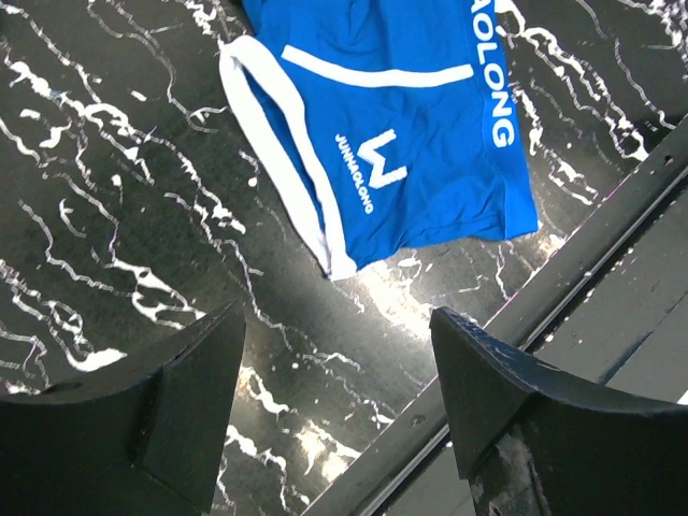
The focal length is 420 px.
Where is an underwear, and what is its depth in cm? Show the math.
Position in the image: (373, 108)
Edges: (253, 148), (509, 90)
Apparent size = √((509 − 253)² + (148 − 90)²) = 262 px
True size ≈ 19.7 cm
Distance = focal length × true size / apparent size = 420 × 19.7 / 262 = 31.6 cm
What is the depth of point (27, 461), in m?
0.052
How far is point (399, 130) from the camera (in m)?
0.300
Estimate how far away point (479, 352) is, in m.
0.098
